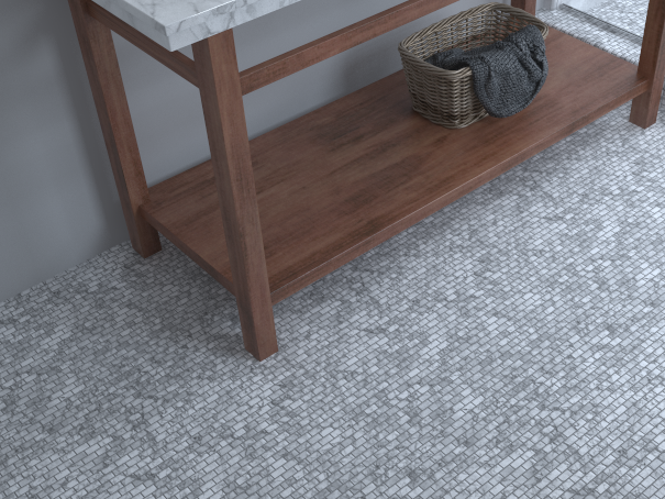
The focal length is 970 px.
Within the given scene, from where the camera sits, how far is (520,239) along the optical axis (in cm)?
253

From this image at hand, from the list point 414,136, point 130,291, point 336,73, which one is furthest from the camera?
point 336,73

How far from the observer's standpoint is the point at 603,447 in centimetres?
198

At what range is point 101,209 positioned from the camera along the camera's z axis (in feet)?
8.28

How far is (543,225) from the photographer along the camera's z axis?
8.41ft

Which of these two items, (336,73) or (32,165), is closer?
(32,165)

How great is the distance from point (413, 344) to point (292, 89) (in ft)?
2.88

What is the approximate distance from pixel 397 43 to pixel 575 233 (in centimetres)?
82

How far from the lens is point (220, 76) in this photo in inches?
70.3

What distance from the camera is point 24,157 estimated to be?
2317 mm

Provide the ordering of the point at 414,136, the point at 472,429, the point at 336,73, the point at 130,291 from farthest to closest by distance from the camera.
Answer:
1. the point at 336,73
2. the point at 414,136
3. the point at 130,291
4. the point at 472,429

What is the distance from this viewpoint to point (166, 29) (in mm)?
1629

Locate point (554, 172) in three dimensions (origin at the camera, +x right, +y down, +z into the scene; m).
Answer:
(0.63, -0.22, 2.75)

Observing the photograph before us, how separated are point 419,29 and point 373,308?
102 cm

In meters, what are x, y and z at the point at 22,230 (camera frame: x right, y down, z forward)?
(-0.74, -0.04, 2.40)

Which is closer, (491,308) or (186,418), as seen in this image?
(186,418)

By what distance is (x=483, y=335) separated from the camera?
7.42 feet

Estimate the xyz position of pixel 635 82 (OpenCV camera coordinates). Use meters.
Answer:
(0.87, -0.48, 2.78)

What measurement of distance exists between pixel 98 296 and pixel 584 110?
139 centimetres

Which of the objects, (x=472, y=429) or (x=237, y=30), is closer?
(x=472, y=429)

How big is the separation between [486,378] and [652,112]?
1.17 meters

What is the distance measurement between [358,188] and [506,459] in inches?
32.2

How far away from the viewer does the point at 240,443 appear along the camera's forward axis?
2.06 metres
